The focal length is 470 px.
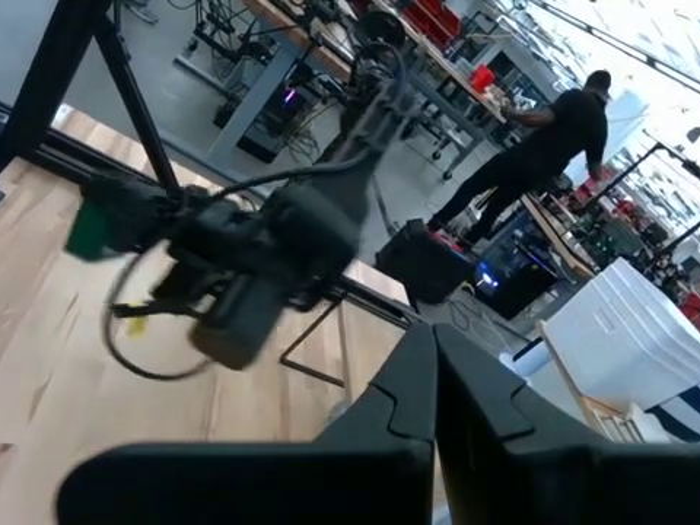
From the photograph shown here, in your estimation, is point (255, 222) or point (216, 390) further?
point (216, 390)

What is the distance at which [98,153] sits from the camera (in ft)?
2.429

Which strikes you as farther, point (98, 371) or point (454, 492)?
point (98, 371)

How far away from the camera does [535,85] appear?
16.806ft

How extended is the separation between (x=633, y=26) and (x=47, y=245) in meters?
5.479

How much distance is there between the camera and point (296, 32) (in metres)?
1.897

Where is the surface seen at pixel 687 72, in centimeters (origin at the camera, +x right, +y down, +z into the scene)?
(303.7, -171.4, 394.0)

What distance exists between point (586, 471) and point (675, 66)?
5.296 metres

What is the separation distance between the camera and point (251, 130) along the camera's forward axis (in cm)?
259.4

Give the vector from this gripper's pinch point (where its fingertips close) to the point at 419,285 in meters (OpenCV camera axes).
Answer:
(0.394, 0.114, 2.656)

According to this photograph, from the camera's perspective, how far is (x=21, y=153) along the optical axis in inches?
25.96

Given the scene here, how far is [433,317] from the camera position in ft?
9.186

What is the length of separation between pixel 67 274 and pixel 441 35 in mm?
5485

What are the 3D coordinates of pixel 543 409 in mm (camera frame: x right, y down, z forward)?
(26, 20, 62)

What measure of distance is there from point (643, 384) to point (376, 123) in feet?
3.981

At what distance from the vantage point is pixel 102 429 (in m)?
0.489

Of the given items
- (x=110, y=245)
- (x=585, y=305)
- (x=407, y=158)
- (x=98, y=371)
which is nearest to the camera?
(x=110, y=245)

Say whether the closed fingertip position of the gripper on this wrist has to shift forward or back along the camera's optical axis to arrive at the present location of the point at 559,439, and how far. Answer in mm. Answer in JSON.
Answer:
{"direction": "back", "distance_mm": 54}

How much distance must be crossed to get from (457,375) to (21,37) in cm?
268.2

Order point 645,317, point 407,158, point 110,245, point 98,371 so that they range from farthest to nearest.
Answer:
point 407,158 → point 645,317 → point 98,371 → point 110,245

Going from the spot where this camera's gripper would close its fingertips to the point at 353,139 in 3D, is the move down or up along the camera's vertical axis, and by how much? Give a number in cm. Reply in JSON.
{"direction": "up", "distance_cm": 13.1}

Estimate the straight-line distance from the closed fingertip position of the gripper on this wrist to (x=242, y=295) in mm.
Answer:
297

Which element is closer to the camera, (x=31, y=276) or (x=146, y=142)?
(x=31, y=276)

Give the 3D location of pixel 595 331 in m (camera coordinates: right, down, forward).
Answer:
(0.699, 0.197, 1.283)

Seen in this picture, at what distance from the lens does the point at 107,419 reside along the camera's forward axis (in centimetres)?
49.9

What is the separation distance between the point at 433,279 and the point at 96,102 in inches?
74.12

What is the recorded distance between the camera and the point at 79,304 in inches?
22.34
